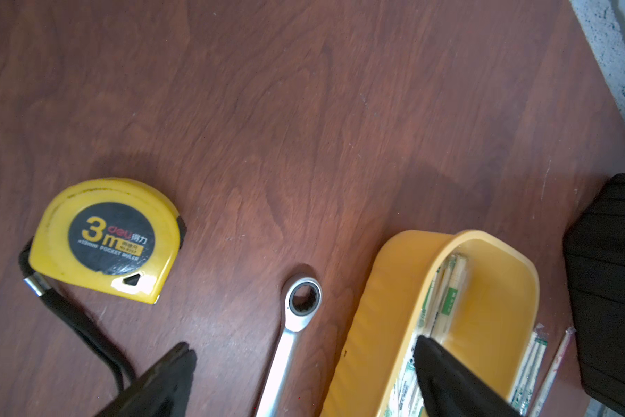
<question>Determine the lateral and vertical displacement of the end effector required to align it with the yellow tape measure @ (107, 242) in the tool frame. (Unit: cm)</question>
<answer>left 9.9 cm, then up 2.4 cm</answer>
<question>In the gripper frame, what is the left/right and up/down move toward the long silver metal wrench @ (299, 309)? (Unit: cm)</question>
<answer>left 0.7 cm, then down 5.9 cm</answer>
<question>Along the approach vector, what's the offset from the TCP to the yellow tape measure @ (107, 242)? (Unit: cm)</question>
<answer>around 3.3 cm</answer>
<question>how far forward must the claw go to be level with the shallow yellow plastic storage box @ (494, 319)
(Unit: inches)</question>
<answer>around 4.2 in</answer>
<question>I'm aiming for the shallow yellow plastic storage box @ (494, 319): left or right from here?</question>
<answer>right</answer>
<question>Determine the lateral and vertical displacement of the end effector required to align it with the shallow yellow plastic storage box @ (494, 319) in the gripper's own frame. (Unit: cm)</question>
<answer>right 19.3 cm, then down 11.5 cm</answer>
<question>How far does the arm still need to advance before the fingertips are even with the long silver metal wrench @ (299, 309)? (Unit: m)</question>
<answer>around 0.069 m</answer>
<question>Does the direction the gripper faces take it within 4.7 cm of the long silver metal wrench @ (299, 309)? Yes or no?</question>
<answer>no</answer>
